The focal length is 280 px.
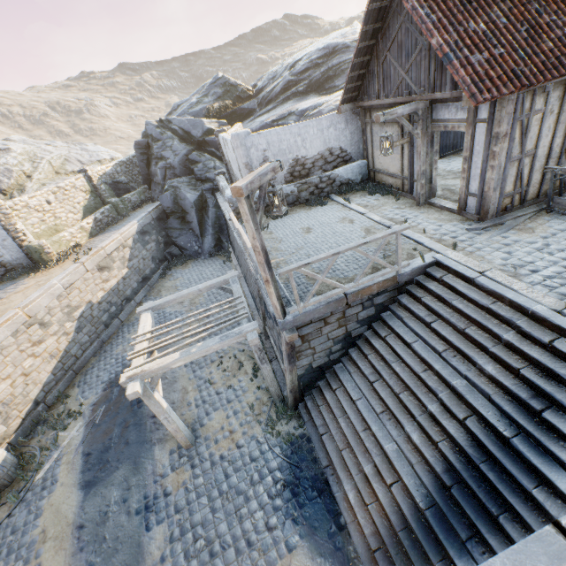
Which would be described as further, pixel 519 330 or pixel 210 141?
pixel 210 141

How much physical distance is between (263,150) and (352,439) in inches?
409

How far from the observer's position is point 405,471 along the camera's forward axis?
5.27 meters

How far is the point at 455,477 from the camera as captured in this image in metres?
4.74

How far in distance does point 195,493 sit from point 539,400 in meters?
7.35

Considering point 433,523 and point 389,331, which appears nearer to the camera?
point 433,523

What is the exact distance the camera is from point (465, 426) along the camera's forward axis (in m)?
4.90

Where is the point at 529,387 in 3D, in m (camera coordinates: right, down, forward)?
(3.97, 1.69, 4.56)

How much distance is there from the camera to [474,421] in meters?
4.84

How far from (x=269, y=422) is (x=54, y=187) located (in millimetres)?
16726

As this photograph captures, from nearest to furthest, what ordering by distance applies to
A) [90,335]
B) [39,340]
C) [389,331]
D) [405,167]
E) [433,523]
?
[433,523], [389,331], [405,167], [39,340], [90,335]

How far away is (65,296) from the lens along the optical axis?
38.2 feet

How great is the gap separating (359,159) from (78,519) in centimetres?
1476

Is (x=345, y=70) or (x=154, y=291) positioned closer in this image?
(x=154, y=291)

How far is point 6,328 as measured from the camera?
9.52m

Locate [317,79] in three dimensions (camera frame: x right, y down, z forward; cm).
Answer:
(264, -1539, 2136)

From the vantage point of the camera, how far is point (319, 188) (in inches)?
470

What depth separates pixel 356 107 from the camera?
1049 cm

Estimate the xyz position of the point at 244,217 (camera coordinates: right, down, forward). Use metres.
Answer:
(-0.68, -1.14, 4.98)

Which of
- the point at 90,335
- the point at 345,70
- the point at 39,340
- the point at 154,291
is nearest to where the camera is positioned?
the point at 39,340

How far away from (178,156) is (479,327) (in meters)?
18.7

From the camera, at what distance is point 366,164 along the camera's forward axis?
11656mm

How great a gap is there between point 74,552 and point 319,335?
7.48 metres
